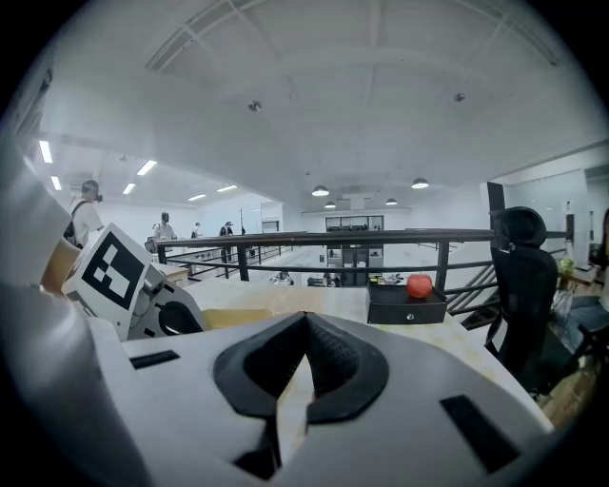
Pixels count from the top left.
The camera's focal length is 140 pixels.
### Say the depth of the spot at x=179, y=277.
37.9in

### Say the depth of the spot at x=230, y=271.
112.8in

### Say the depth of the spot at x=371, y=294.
16.6in

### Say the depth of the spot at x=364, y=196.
231.5in

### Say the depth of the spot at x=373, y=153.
141.0in

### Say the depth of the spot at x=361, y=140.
121.7in

